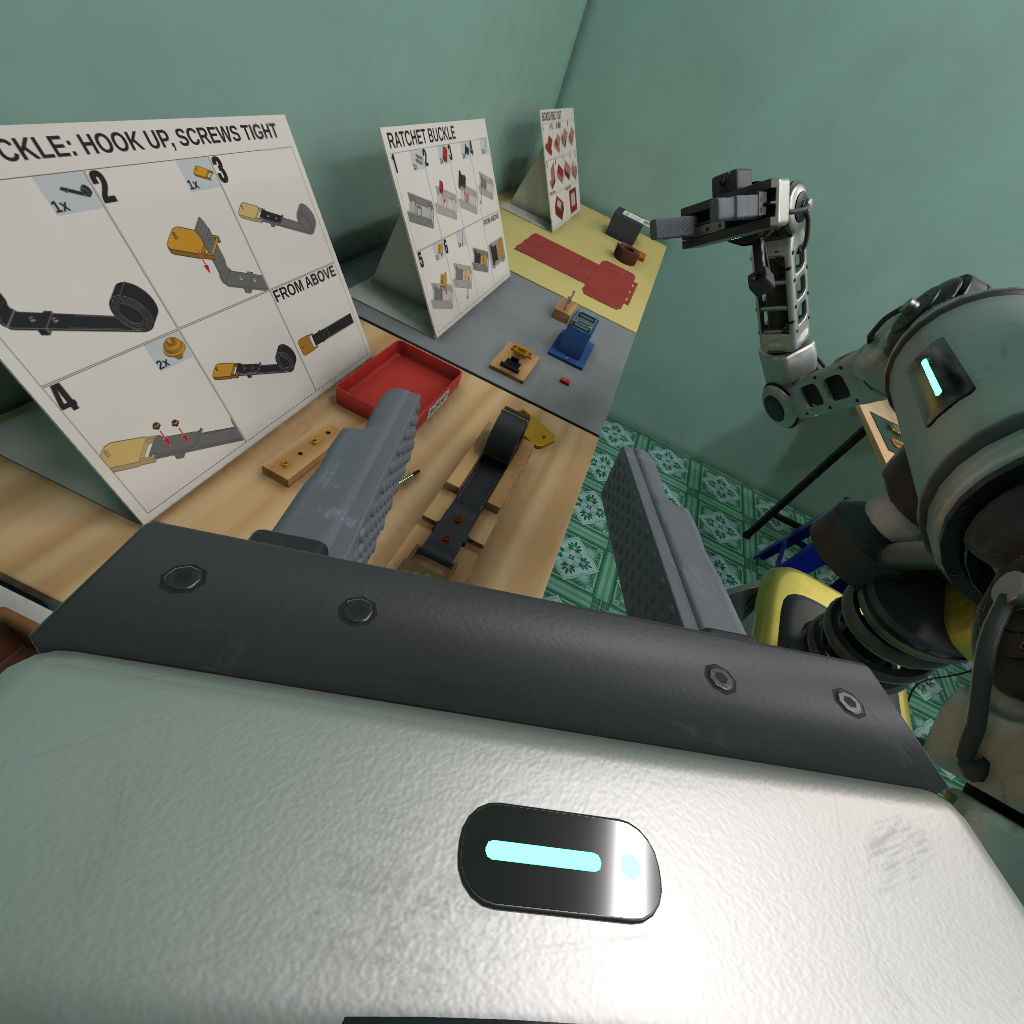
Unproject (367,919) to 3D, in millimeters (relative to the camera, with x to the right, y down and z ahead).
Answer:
(-11, 32, 36)

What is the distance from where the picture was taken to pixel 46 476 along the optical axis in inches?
17.93

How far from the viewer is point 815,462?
7.384 feet

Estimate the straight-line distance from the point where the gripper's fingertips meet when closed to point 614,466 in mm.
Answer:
33

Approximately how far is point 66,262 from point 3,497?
0.22 m

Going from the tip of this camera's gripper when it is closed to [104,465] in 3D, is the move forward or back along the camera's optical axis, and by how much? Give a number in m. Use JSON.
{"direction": "forward", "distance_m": 0.268}

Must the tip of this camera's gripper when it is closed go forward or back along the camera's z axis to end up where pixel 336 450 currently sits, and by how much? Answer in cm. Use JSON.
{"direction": "back", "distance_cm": 4.5}

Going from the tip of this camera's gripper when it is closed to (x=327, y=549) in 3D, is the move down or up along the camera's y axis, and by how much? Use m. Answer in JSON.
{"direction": "down", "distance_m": 0.028}

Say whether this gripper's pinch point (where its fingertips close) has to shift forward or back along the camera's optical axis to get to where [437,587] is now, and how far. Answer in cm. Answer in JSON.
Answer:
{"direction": "back", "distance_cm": 8.6}

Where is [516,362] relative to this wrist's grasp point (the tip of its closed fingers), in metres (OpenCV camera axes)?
(0.007, -0.256, 0.712)

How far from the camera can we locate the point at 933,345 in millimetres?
368

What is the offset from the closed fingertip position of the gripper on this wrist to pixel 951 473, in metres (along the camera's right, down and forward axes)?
(0.243, 0.000, 0.108)

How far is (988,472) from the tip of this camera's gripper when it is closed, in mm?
255

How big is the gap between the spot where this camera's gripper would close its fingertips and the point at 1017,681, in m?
0.22

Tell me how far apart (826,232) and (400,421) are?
2.20 m

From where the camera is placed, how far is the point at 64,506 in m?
0.45

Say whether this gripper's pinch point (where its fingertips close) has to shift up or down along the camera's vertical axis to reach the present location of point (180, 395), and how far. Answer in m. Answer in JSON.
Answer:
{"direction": "up", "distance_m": 0.098}

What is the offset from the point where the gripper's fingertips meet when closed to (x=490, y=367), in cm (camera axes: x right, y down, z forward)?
(-4.0, -24.1, 69.5)

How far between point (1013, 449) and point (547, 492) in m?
0.49

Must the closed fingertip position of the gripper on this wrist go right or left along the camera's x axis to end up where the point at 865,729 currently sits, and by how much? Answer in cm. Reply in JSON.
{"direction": "right", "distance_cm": 4.8}
